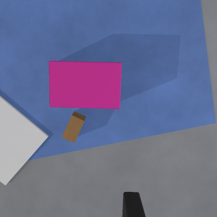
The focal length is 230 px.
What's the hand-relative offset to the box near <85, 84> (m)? right: 0.010 m, then up: 0.054 m, then forward: 0.148 m
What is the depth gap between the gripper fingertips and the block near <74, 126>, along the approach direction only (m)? 0.168 m
